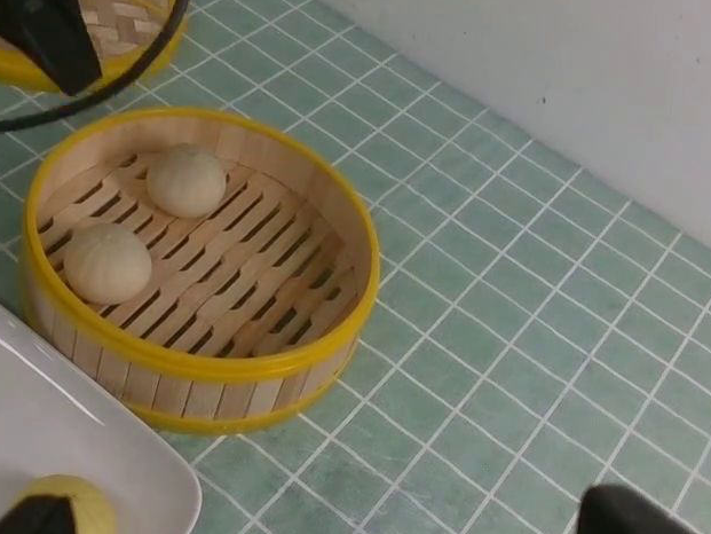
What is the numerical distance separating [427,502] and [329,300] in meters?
0.144

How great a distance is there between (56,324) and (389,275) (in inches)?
10.25

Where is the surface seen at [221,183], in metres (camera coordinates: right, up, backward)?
(-0.090, 0.056, -0.696)

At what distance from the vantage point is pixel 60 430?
581 mm

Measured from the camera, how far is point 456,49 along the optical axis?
3.064 feet

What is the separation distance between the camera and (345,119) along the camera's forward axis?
2.865ft

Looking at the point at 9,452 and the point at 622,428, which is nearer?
the point at 9,452

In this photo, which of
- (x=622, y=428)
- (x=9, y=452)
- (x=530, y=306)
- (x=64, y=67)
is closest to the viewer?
(x=64, y=67)

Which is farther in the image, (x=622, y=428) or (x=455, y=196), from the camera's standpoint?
(x=455, y=196)

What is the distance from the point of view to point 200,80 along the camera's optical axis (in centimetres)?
85.7

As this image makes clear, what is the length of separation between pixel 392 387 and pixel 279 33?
0.393 meters

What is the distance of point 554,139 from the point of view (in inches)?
36.30

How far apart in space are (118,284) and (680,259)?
47.8cm

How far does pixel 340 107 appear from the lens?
885mm

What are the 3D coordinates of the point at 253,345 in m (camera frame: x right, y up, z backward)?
(-0.063, -0.049, -0.641)

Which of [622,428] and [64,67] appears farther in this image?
[622,428]

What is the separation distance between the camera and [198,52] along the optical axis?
0.882 meters

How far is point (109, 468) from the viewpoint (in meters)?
0.573

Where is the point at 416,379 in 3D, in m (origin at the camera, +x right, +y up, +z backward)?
(0.040, -0.075, -0.695)

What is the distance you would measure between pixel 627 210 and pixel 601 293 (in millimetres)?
115

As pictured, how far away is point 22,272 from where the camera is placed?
2.024 ft

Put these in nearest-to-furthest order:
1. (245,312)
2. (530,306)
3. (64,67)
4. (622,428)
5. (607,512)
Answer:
(607,512)
(64,67)
(245,312)
(622,428)
(530,306)

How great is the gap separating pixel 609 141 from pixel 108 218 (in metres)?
0.439
